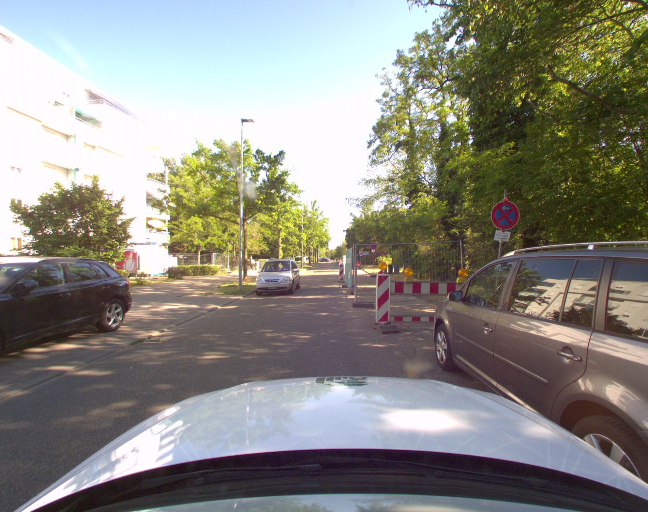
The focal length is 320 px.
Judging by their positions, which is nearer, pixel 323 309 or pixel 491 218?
pixel 491 218

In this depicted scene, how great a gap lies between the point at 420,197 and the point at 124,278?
55.9ft

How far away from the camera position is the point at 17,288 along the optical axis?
200 inches

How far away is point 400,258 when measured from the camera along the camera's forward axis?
21.0 metres

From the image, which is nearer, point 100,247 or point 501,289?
point 501,289

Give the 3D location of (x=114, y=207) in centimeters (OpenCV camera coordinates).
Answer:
(-1052, -239, 1640)

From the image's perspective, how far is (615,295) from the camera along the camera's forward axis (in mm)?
1793

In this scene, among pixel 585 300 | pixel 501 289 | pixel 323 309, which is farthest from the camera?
pixel 323 309

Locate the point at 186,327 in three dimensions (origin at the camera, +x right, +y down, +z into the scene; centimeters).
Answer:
(-327, 167, 768)

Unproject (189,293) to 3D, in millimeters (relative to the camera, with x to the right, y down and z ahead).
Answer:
(-6047, 1647, 14521)

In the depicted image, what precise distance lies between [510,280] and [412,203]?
18.4 metres

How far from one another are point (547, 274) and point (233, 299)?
455 inches

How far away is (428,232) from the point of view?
13909 millimetres

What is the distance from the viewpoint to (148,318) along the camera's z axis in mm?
8653

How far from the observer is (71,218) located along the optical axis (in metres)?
14.3

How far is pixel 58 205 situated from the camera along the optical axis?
1469cm

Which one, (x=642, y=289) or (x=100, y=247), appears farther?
(x=100, y=247)

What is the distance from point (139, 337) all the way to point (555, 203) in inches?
362

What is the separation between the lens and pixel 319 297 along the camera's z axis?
12.4 metres

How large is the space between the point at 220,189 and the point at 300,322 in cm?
1463

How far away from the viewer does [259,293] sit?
583 inches

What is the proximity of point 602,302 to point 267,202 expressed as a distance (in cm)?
2091

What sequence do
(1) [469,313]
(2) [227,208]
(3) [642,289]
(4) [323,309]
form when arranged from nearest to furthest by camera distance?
(3) [642,289] < (1) [469,313] < (4) [323,309] < (2) [227,208]
